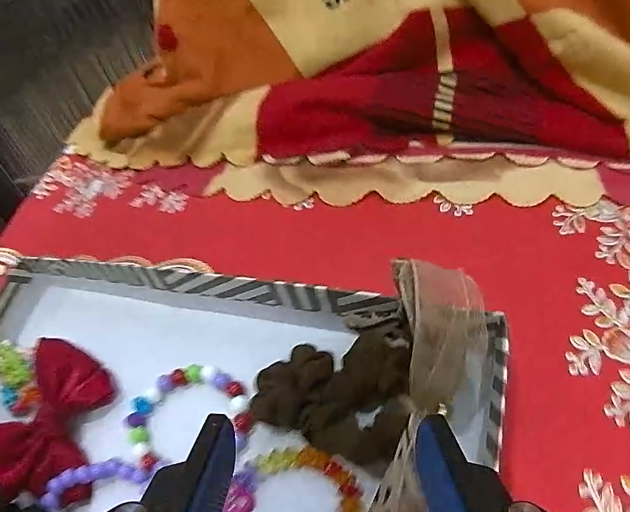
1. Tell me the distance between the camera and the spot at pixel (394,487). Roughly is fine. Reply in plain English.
About 151mm.
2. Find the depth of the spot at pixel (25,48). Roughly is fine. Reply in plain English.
Roughly 646mm from the viewpoint.
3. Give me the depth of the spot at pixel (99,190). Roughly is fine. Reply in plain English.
About 386mm.
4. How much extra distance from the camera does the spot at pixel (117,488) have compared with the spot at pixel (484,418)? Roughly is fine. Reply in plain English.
Close to 26mm.
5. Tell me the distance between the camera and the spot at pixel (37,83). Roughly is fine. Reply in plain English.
Around 712mm.
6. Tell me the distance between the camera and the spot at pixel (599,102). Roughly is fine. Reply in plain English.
Estimated at 270mm.
